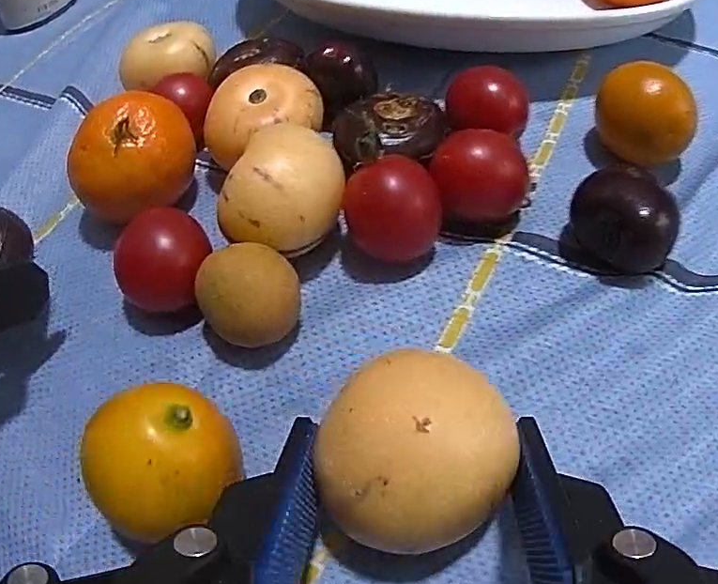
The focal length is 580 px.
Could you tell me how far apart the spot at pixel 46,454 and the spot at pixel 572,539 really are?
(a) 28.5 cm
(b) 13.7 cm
b
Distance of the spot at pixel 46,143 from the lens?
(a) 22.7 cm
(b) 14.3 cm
a
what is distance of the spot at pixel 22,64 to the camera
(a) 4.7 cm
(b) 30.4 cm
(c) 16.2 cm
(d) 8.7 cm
b
